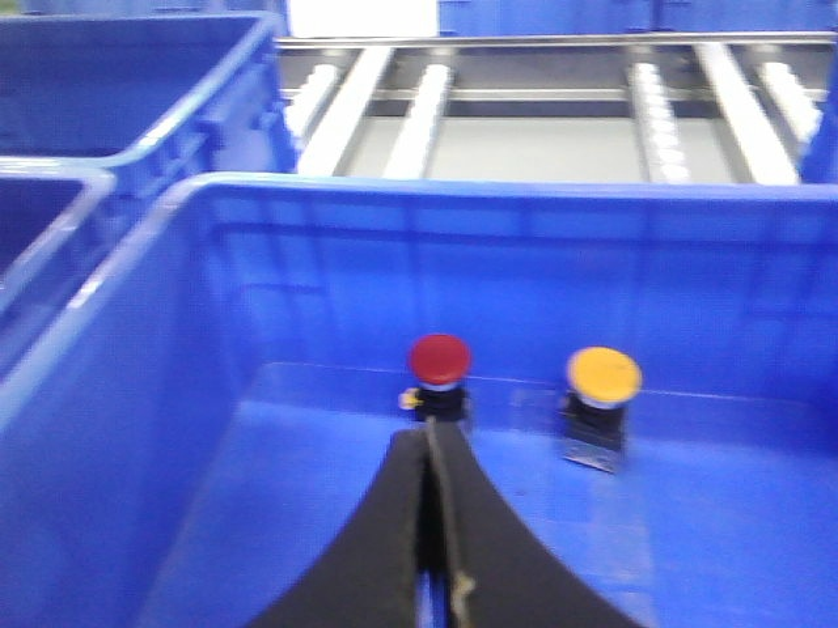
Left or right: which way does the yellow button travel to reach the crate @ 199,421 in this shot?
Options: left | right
left
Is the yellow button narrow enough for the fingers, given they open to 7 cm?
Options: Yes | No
Yes
